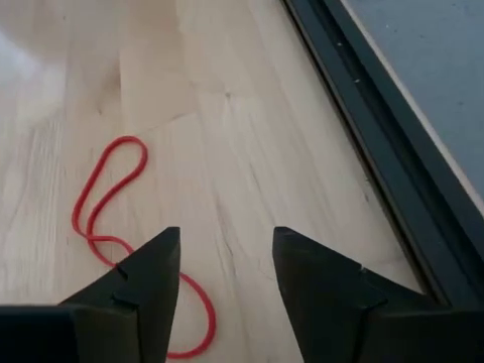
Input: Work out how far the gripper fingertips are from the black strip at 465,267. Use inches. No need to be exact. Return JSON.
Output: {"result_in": 3}
